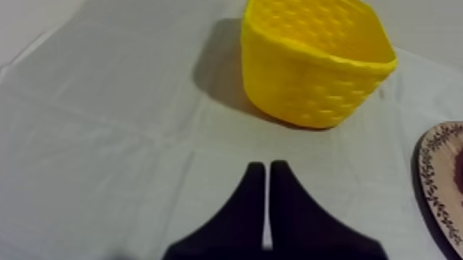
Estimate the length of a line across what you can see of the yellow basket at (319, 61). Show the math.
True size ≈ 16.8 cm
Edge pixels: (242, 32), (383, 79)
Size in the image = √((383 − 242)² + (79 − 32)²) = 149 px
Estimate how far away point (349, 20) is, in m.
0.534
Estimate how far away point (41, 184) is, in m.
0.273
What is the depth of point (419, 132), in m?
0.482
